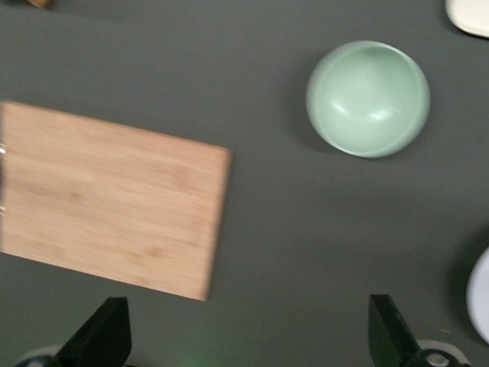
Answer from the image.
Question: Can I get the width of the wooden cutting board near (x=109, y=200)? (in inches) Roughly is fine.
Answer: 13

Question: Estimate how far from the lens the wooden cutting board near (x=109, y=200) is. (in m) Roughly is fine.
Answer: 0.60

